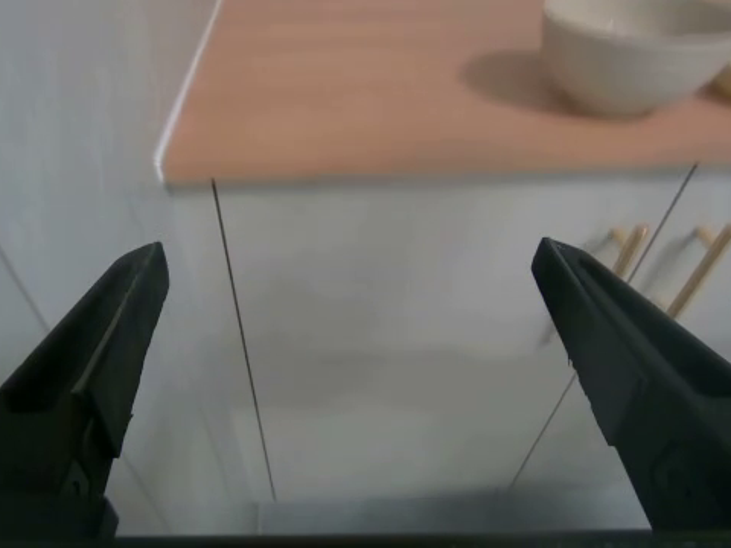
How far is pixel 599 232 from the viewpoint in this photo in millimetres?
401

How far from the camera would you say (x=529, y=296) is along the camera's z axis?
44.3cm

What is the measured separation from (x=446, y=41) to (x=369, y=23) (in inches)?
3.47

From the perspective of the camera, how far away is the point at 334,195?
0.354 metres

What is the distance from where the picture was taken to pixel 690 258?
42.9cm

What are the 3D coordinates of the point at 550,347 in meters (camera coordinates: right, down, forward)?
(0.178, 0.072, 0.497)

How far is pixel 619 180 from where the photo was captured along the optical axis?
14.55 inches

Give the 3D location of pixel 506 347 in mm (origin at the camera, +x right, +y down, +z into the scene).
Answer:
(135, 72, 491)

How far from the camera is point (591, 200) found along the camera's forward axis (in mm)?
378

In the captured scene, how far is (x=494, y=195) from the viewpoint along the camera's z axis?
368 millimetres

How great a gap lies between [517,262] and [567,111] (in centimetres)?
11.9

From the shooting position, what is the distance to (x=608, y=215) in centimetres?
38.9

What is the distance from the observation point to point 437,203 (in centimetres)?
36.7

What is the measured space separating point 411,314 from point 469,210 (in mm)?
115

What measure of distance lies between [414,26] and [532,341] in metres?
0.334

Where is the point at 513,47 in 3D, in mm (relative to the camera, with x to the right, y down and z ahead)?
(136, -208, 471)

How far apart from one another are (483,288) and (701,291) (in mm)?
197

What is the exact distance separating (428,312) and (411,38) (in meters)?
0.261
